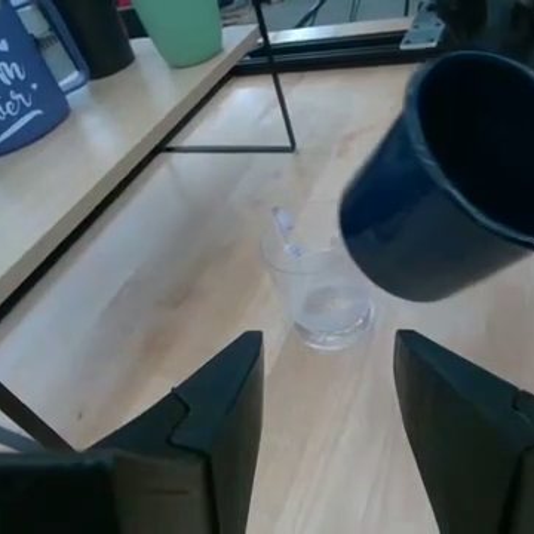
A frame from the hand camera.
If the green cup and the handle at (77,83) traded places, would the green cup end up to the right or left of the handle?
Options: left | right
left
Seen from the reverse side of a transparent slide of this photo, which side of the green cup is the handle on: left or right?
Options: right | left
right
